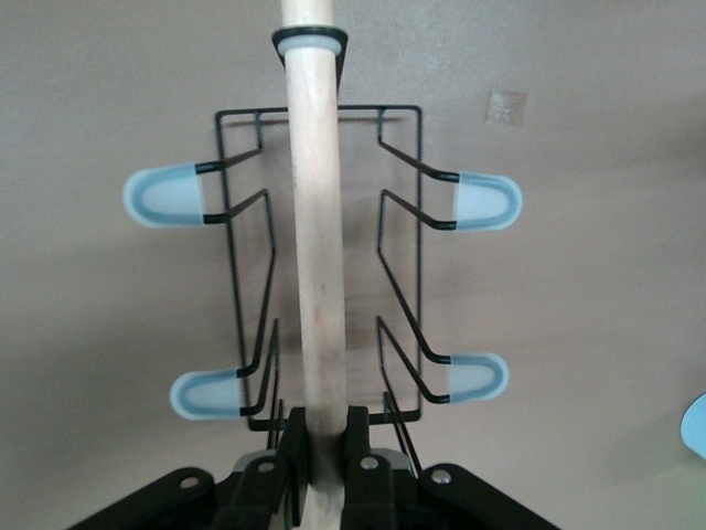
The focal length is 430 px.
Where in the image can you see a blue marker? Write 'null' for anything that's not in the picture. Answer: null
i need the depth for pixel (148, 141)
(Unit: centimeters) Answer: 30.0 cm.
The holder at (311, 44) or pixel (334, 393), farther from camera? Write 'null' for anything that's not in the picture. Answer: Pixel (334, 393).
